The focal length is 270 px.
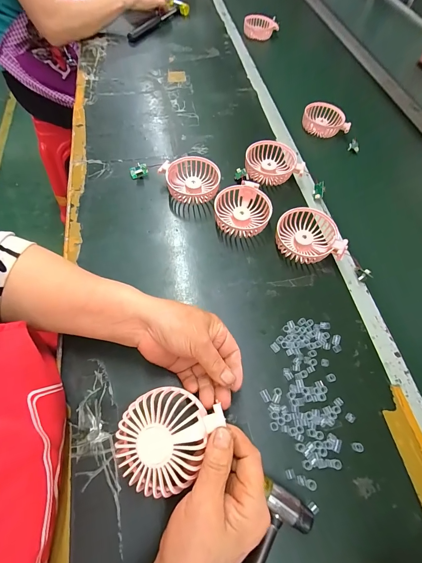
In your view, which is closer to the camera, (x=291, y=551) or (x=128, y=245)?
(x=291, y=551)

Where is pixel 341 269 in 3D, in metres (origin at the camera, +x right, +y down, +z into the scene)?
(0.197, -0.017, 0.411)

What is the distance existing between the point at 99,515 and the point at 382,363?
0.363 meters

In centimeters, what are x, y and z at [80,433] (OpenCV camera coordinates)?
(-14.4, 16.7, 30.0)

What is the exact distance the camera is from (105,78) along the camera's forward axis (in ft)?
2.020

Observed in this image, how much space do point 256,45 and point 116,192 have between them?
0.718m

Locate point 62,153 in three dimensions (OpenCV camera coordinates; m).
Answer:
(-0.526, -0.453, 0.965)

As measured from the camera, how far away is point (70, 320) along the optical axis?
287 mm

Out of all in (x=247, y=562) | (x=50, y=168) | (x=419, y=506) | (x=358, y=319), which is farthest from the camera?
(x=50, y=168)

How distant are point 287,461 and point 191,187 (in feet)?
1.341

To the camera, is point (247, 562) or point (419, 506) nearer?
point (247, 562)

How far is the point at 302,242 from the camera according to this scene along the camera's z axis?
0.414 metres

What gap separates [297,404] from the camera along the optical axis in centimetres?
32.1

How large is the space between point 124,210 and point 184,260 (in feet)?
0.469

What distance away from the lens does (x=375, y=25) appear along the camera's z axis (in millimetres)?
1187

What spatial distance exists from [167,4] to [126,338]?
912 millimetres

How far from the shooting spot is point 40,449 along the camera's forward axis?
0.767ft

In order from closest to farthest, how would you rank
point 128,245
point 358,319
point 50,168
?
point 358,319, point 128,245, point 50,168

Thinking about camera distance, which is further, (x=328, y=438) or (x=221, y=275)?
(x=221, y=275)

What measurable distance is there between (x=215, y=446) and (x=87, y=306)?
183 millimetres

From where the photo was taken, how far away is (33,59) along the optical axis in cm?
72.7

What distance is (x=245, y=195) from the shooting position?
45.1 centimetres

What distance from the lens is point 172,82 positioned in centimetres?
62.2
